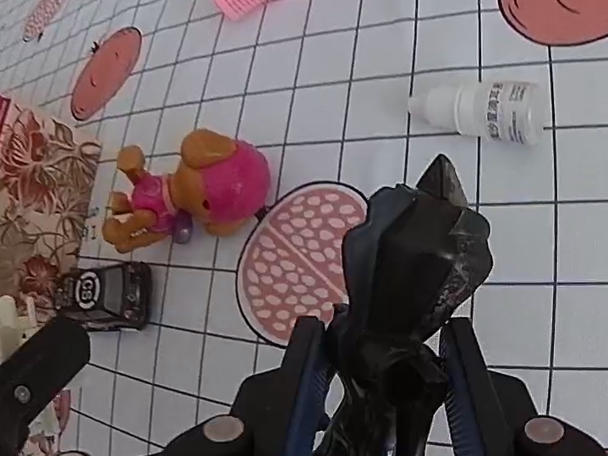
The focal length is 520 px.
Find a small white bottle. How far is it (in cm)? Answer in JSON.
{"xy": [491, 108], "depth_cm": 17.6}
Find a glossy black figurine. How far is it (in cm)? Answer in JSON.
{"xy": [416, 257], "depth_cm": 10.8}
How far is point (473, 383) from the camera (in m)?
0.094
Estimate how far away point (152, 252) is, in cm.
24.4
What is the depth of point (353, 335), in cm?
11.3
